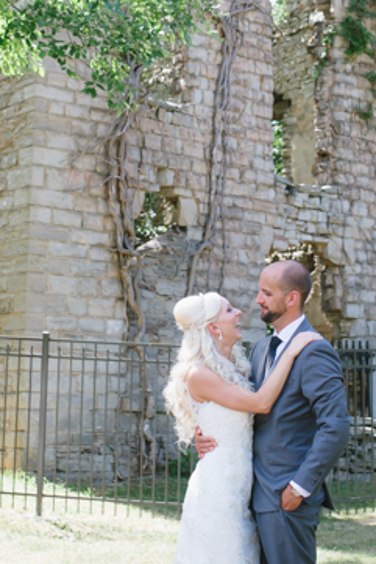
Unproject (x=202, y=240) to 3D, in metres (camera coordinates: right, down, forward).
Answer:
(0.16, -0.48, 12.32)

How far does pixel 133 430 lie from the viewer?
11.4m

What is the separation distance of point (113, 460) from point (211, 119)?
13.3 feet

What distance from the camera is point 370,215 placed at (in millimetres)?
14075

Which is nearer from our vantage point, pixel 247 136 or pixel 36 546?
pixel 36 546

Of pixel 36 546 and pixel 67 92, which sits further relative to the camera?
pixel 67 92

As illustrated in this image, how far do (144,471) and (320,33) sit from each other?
634cm

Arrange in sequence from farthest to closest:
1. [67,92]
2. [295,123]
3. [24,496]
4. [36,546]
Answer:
[295,123] → [67,92] → [24,496] → [36,546]

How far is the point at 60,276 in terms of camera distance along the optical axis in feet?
36.6

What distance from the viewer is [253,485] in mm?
4094

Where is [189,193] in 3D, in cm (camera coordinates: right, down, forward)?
(2, -101, 1226)

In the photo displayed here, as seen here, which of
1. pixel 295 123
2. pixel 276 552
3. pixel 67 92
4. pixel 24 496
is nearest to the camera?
pixel 276 552

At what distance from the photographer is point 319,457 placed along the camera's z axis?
385cm

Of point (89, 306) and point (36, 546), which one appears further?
point (89, 306)

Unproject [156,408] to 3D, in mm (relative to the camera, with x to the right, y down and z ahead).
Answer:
(-333, 1350, 11840)

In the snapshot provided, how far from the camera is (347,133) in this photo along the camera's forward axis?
13950mm

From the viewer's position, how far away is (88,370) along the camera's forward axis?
11.4m

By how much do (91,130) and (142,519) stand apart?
4.23 meters

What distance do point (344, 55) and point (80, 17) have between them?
273 inches

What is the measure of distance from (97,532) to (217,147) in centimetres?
529

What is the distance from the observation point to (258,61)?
1308 cm

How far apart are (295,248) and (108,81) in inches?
219

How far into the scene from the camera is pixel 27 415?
1016 centimetres
